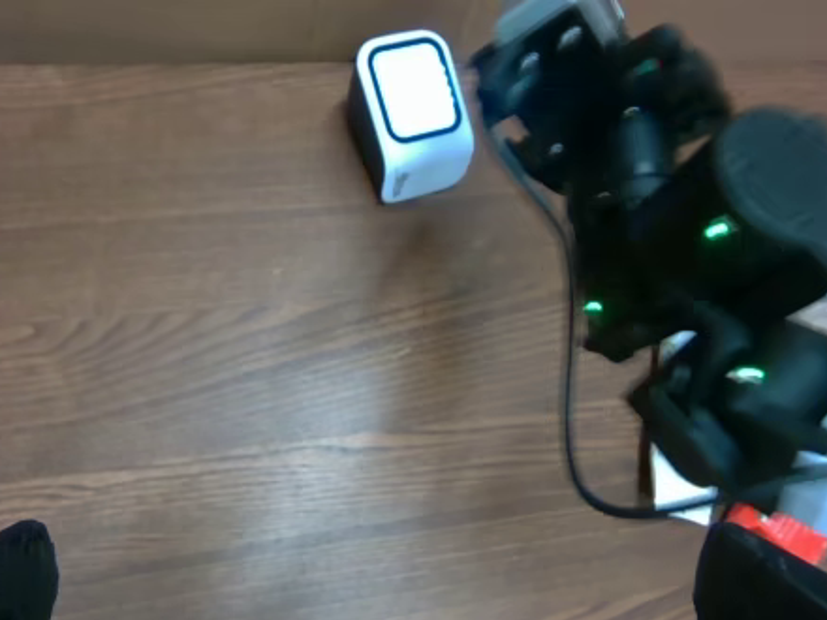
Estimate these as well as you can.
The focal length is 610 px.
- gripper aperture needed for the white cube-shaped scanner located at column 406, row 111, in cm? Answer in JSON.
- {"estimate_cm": 10.1}
